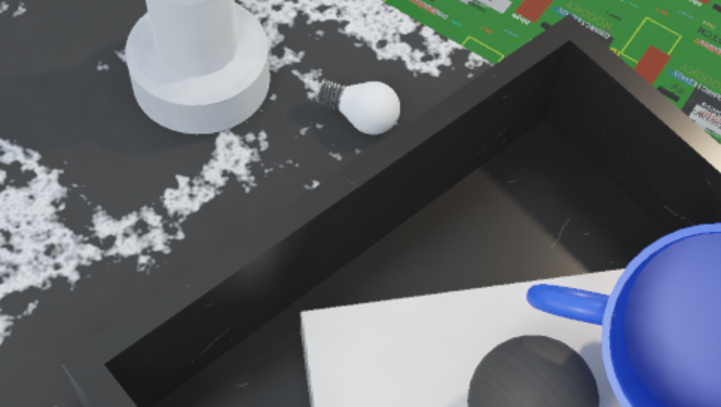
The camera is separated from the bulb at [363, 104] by 582 millimeters.
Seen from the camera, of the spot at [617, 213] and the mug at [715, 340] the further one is the spot at [617, 213].
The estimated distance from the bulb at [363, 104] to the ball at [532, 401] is 208 millimeters.
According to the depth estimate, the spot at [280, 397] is 523 millimeters from the camera.
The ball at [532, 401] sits 438 millimeters from the camera.
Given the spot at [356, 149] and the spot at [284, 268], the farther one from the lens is the spot at [356, 149].
